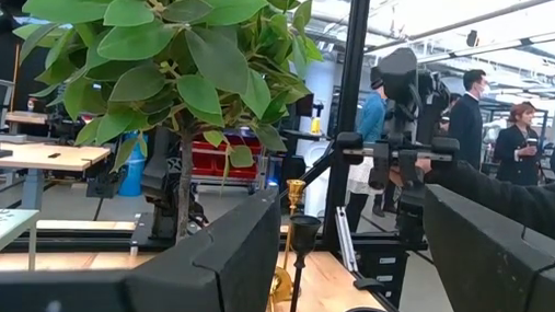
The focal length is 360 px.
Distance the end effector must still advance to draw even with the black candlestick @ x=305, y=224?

The black candlestick @ x=305, y=224: 0.18 meters.

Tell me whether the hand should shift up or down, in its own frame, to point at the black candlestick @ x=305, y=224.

Go down.

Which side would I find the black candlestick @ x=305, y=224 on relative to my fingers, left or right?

Hmm, left.

